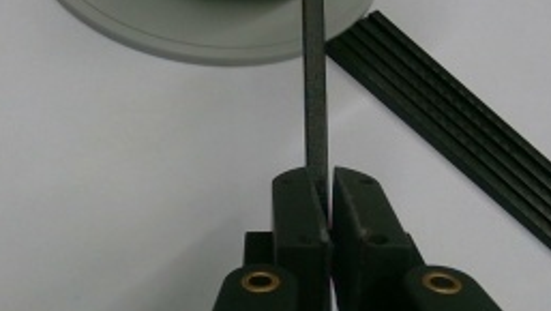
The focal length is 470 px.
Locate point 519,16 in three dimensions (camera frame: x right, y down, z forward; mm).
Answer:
(121, -69, 231)

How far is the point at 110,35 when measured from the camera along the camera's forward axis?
0.180 metres

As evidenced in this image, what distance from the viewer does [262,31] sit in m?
0.190

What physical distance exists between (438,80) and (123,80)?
0.410ft

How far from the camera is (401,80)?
0.189 m

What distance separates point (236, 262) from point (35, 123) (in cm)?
8.3

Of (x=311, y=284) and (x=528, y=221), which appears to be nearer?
(x=311, y=284)

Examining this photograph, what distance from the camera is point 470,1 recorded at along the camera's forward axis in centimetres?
23.0

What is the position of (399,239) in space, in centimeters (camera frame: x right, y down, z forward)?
(2.1, 1.4, 7.7)

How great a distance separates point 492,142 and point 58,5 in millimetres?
178

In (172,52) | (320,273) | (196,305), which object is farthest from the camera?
(172,52)

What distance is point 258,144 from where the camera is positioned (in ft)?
0.547

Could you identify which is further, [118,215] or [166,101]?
[166,101]

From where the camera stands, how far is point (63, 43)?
0.579ft

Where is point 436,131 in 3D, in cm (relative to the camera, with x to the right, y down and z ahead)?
(6.2, -0.9, 17.8)

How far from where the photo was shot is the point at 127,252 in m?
0.140

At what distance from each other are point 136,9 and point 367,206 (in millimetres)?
138

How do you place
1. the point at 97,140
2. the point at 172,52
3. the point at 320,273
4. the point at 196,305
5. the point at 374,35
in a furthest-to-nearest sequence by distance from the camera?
1. the point at 374,35
2. the point at 172,52
3. the point at 97,140
4. the point at 196,305
5. the point at 320,273

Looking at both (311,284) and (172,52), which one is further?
(172,52)

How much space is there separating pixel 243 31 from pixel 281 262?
13.1cm

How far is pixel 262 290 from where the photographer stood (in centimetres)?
6.9

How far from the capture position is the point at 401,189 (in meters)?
0.166
